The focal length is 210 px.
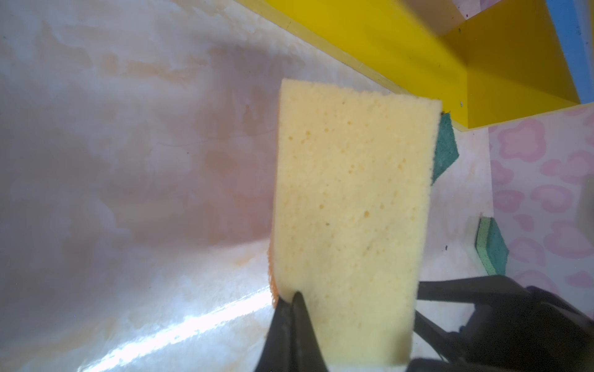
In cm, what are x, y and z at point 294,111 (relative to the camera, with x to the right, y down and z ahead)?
(0.2, -2.8, 8.3)

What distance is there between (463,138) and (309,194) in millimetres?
462

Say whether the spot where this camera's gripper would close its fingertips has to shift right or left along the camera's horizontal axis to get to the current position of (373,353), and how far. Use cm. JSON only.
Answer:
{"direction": "right", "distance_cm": 3.8}

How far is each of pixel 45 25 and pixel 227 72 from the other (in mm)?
93

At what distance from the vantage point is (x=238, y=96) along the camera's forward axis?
16.2 cm

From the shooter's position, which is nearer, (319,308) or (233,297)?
(319,308)

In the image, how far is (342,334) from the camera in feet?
0.29

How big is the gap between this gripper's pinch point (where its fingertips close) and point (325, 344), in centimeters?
2.1

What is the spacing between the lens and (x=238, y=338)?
6.05 inches

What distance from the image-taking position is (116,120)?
12.1 centimetres

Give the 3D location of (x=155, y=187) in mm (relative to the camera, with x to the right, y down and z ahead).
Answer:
(-84, 1, 130)

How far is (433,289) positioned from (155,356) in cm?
17.7

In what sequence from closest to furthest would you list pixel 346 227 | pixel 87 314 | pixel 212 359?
pixel 346 227
pixel 87 314
pixel 212 359

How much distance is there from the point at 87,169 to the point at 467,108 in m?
0.53

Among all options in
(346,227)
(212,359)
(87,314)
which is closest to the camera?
(346,227)

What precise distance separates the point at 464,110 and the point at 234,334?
0.48 metres

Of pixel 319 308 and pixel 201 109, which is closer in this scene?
pixel 319 308

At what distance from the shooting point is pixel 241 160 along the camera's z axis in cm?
16.1

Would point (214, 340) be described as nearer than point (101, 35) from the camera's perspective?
No

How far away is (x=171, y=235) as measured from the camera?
0.13m

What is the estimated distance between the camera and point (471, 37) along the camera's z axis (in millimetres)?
384

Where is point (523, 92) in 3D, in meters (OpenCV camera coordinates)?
(0.367, -0.137, 0.325)

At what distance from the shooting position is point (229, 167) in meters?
0.15

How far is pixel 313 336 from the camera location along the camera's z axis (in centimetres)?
6.8

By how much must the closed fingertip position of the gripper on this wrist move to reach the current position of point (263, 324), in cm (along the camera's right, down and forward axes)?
(-2.0, 5.2, 7.1)

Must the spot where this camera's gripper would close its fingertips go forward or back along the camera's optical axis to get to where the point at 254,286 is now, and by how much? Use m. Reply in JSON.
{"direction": "forward", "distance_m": 0.068}

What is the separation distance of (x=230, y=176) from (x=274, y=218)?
0.267 ft
